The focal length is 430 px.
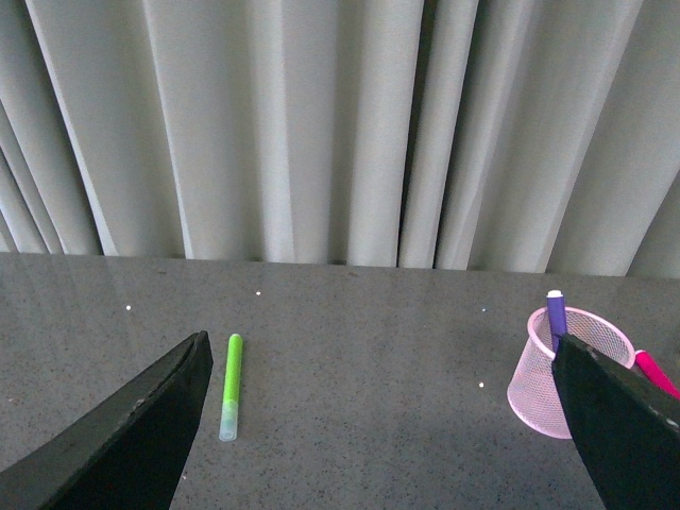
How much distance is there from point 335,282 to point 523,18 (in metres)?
0.401

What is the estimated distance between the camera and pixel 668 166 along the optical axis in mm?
564

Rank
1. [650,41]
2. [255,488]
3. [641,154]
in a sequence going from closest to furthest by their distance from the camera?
[255,488], [650,41], [641,154]

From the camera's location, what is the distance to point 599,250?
2.189 feet

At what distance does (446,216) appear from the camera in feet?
2.089

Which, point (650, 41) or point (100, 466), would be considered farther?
point (650, 41)

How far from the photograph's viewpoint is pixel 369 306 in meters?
0.577

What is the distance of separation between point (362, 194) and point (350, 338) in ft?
0.687

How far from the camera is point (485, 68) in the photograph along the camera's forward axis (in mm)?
516

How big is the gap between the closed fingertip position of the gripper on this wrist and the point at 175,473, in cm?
5.0

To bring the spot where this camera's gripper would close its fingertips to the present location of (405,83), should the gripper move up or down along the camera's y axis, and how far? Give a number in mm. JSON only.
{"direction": "up", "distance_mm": 237}

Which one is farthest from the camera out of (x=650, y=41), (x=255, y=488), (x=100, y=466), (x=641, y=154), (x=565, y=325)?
(x=641, y=154)

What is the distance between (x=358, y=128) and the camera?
56.7 cm

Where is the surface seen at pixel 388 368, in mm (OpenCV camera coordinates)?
(54, 120, 477)

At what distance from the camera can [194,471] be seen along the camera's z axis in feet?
1.183

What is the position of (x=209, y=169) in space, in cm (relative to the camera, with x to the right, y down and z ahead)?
(-18.4, -13.0, 59.8)

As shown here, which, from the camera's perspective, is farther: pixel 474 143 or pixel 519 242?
pixel 519 242

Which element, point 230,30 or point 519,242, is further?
point 519,242

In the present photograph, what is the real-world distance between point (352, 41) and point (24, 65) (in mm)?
397

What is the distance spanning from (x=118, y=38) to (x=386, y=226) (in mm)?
423

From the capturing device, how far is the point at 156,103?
56.1 centimetres

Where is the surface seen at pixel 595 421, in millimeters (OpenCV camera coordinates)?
(52, 32, 85)

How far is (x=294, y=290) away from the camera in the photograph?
0.601 m

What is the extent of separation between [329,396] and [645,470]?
384mm

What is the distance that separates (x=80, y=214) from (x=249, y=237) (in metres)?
0.249

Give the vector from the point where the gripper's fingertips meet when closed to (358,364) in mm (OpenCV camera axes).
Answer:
(12, 96, 378)

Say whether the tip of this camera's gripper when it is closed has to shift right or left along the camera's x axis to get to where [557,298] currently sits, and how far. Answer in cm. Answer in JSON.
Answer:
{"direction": "right", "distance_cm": 20.0}
